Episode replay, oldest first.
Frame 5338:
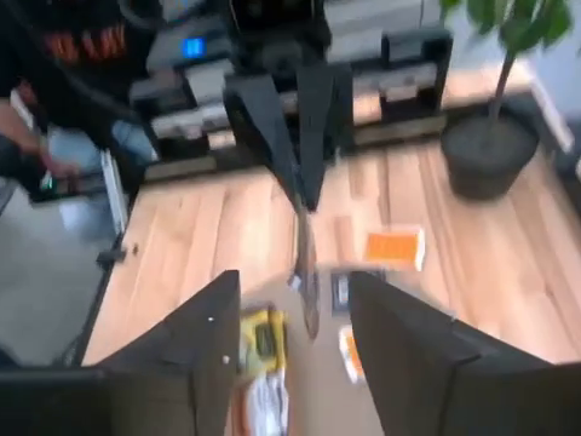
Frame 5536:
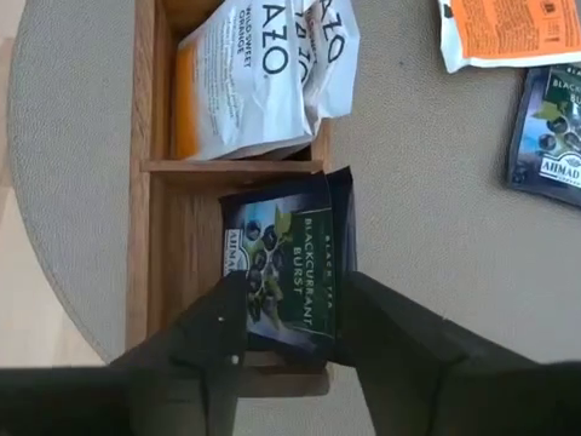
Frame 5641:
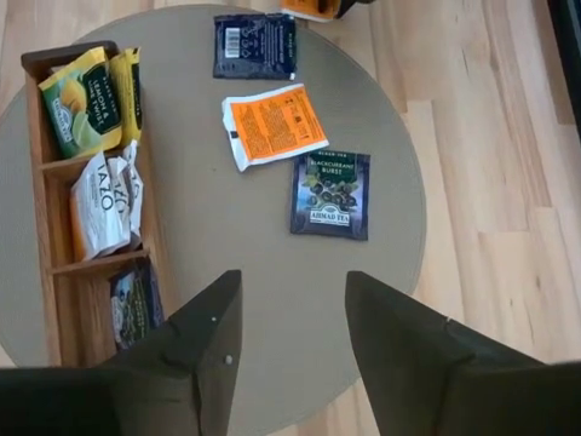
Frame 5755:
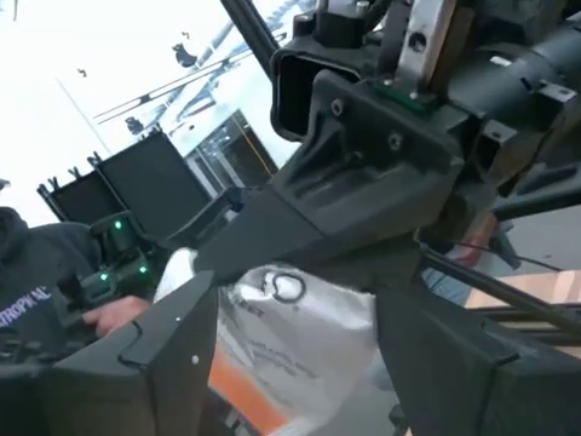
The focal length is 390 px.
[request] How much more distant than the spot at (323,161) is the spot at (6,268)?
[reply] Approximately 45.3 cm.
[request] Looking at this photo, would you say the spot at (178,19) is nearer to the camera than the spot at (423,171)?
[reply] Nope.
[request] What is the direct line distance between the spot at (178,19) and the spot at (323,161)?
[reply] Approximately 462.3 cm.
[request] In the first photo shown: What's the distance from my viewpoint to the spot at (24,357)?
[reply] Approximately 158.9 cm.
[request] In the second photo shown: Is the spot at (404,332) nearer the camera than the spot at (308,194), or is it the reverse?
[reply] The spot at (404,332).
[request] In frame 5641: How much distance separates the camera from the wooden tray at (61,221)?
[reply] Approximately 27.7 cm.
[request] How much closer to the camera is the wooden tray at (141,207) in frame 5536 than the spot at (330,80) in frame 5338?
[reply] 6.3 cm.
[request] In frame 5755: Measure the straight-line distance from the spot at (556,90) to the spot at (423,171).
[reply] Approximately 7.5 cm.
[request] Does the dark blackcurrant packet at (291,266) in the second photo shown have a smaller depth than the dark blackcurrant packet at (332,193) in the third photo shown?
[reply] Yep.
